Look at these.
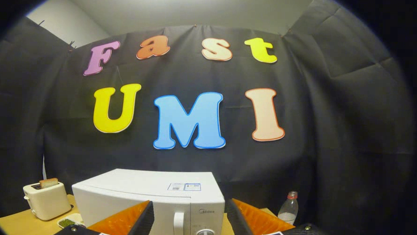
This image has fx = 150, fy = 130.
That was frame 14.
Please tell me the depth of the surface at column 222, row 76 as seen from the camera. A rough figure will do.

80 centimeters.

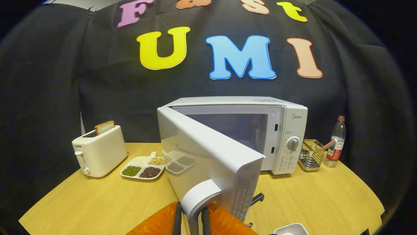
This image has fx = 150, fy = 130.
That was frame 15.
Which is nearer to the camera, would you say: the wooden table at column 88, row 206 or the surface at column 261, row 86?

The wooden table at column 88, row 206.

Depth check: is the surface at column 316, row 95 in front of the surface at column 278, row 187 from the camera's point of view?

No.

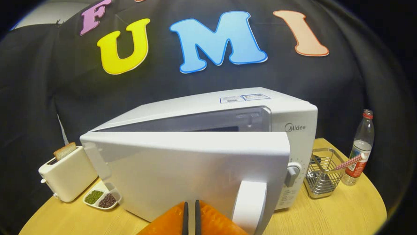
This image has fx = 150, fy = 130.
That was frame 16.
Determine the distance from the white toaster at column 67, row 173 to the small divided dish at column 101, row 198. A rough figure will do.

17 centimeters.

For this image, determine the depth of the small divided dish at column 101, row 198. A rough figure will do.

32 centimeters.

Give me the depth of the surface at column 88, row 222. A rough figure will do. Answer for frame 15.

19 centimeters.

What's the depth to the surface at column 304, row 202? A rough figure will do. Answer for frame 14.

53 centimeters.

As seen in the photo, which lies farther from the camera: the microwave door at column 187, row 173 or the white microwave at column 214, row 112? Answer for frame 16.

The white microwave.

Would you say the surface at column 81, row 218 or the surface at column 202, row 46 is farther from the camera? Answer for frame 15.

The surface at column 202, row 46.

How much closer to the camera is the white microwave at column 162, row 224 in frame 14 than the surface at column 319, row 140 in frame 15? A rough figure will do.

47 centimeters.

